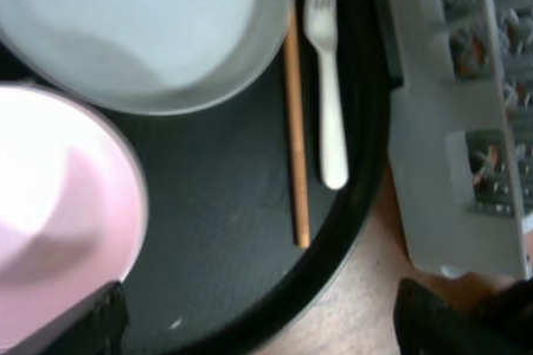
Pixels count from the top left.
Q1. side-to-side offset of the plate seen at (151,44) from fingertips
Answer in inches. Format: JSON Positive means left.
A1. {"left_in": 2.8}

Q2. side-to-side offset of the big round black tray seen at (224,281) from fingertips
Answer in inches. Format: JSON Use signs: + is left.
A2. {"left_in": 1.1}

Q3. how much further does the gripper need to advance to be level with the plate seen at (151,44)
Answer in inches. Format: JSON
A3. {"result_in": 7.1}

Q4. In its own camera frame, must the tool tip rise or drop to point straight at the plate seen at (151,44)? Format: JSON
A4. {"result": "up"}

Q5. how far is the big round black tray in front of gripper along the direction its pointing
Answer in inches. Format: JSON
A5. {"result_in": 5.4}

